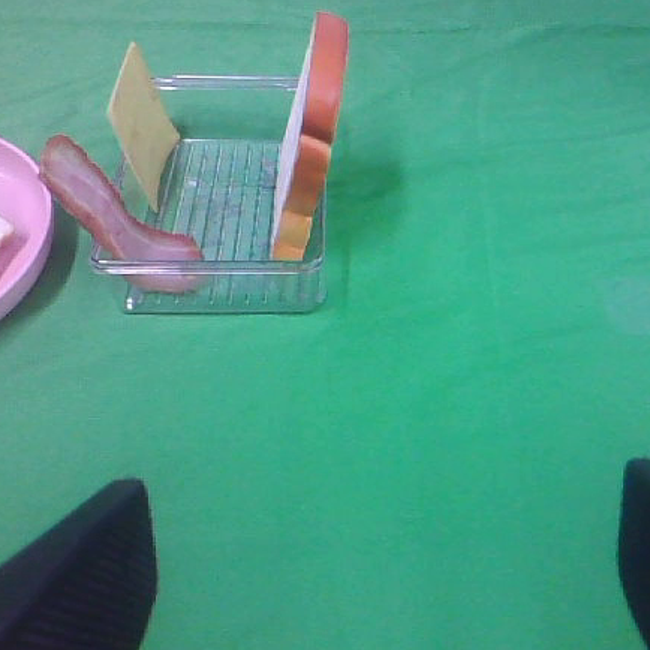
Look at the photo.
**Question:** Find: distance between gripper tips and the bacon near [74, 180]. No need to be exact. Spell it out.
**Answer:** Three hundred sixty-three millimetres

